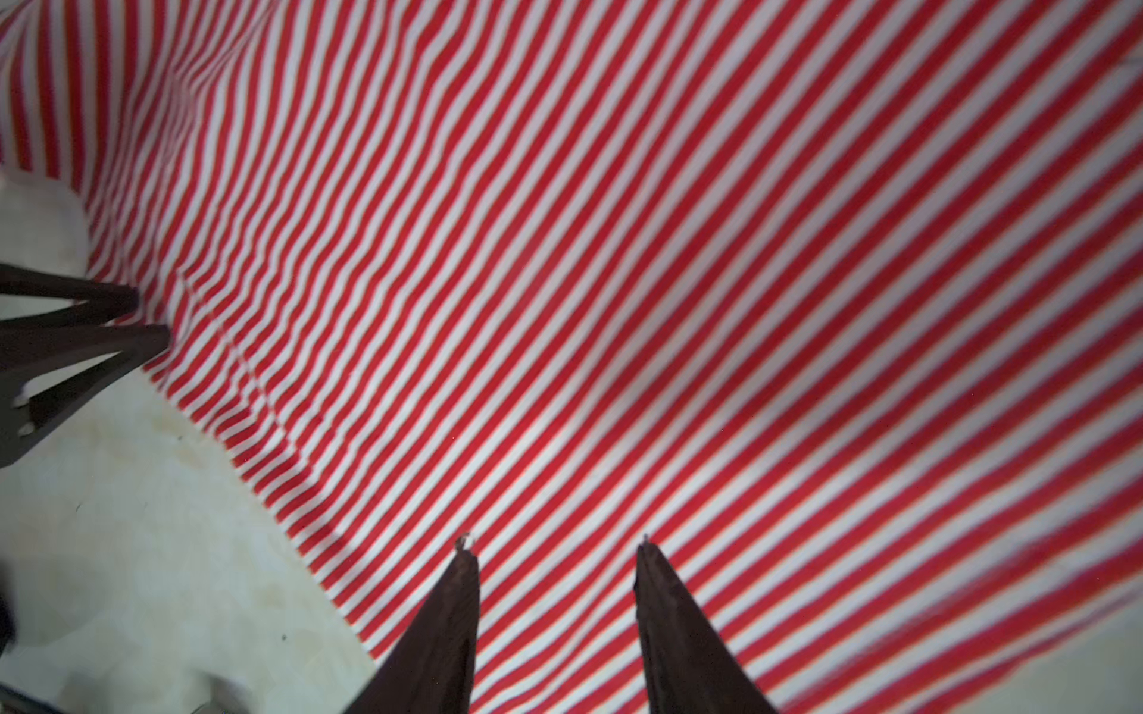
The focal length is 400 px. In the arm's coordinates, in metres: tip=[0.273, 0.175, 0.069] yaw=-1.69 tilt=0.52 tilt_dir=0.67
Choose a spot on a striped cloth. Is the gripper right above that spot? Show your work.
Striped cloth: at (577, 276)
Where the gripper would land: (612, 470)
Error right in the image ≈ -0.013 m
Error up in the image ≈ 0.066 m
Image right, in the arm's axes = (cos(yaw), sin(yaw)) = (cos(-1.69), sin(-1.69)) = (-0.119, -0.993)
Image up, in the arm's axes = (-sin(yaw), cos(yaw)) = (0.993, -0.119)
Move = error right × image right + error up × image up = -0.013 × (-0.119, -0.993) + 0.066 × (0.993, -0.119) = (0.067, 0.005) m
Target = tip + move = (0.273, 0.175) + (0.067, 0.005) = (0.340, 0.180) m
Length of the move = √(0.067² + 0.005²) = 0.067 m
Lined up (within 0.02 m)? 0.067 ≥ 0.02, so no
